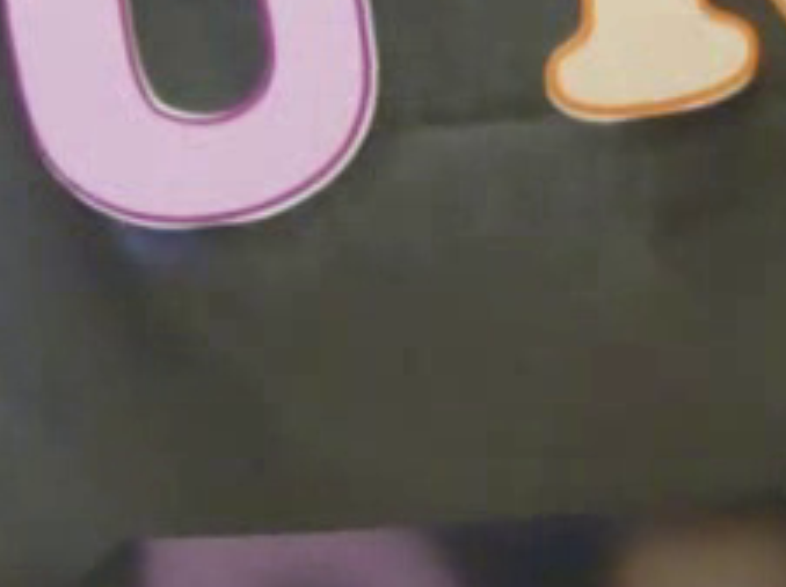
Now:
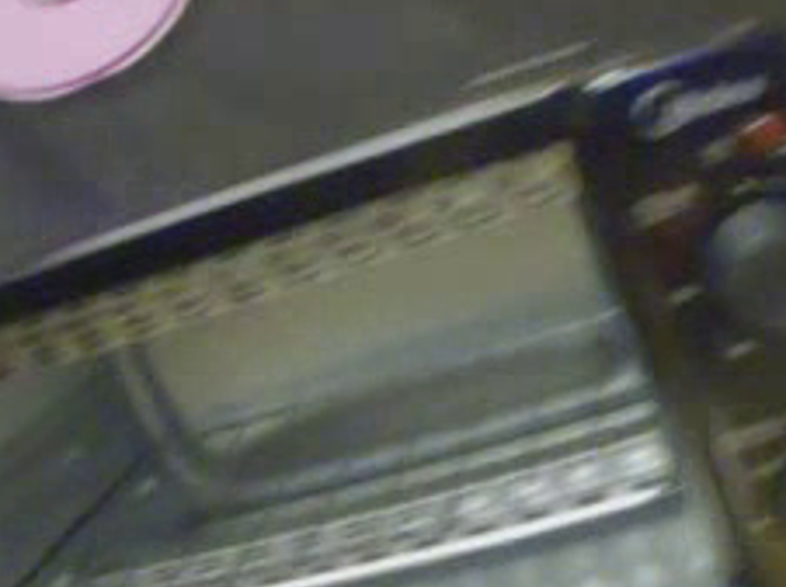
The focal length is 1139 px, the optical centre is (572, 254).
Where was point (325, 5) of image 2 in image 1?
[513, 210]
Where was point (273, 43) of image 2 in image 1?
[442, 239]
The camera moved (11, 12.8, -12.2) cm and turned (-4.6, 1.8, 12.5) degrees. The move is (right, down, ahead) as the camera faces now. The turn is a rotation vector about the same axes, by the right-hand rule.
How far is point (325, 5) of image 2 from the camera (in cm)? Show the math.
In image 1: (513, 210)
Lens distortion: too large to triangulate
Estimated depth ≈ 75.8 cm
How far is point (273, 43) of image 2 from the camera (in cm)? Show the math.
In image 1: (442, 239)
Lens distortion: too large to triangulate
Estimated depth ≈ 76.9 cm
